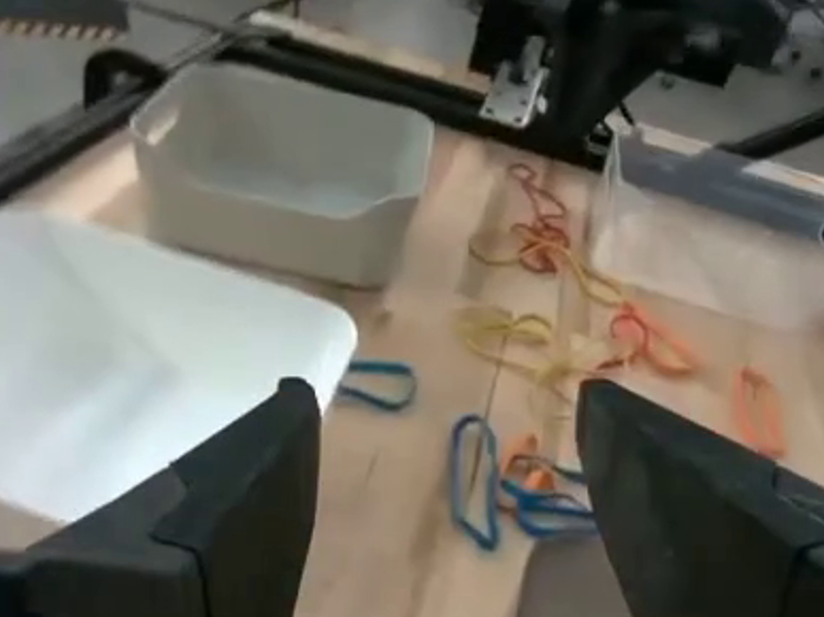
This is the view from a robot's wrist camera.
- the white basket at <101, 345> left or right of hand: left
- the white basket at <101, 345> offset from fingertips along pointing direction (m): 0.25
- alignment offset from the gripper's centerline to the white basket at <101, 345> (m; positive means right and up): [-0.17, -0.10]
